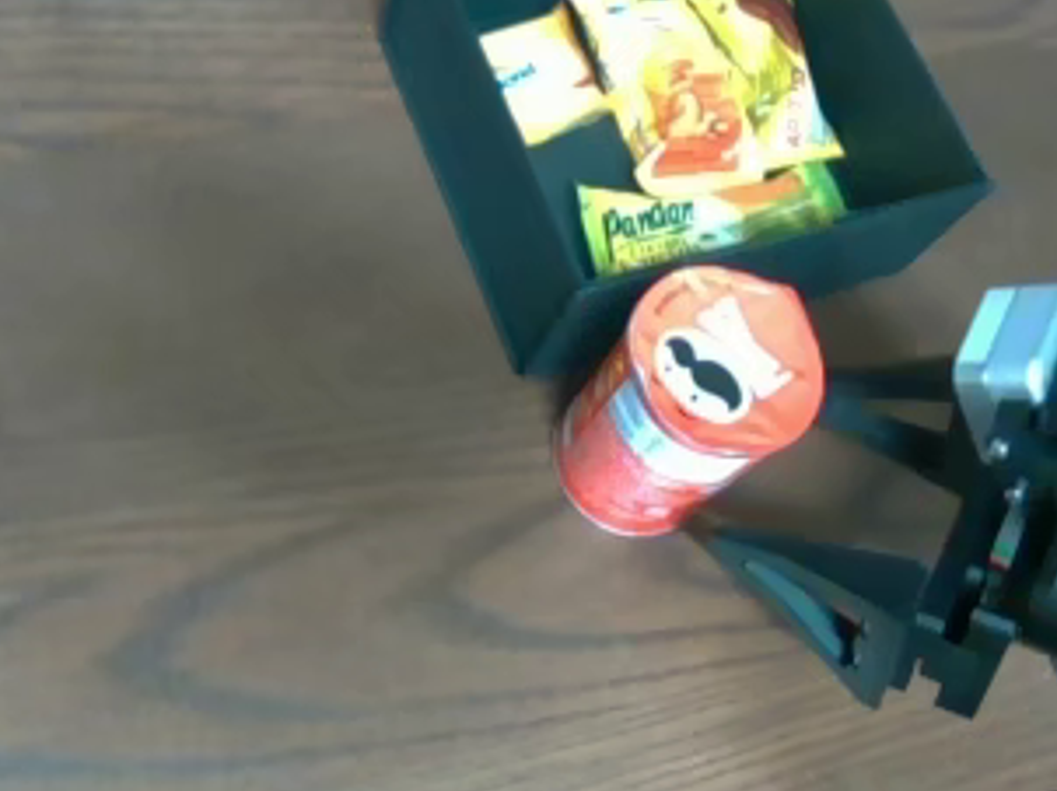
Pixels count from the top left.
1. Quick one: depth of the green packet?
approx. 48.6 centimetres
2. the red can how wide
approx. 6.0 centimetres
3. Give the depth of the red can relative to the camera.
approx. 37.4 centimetres
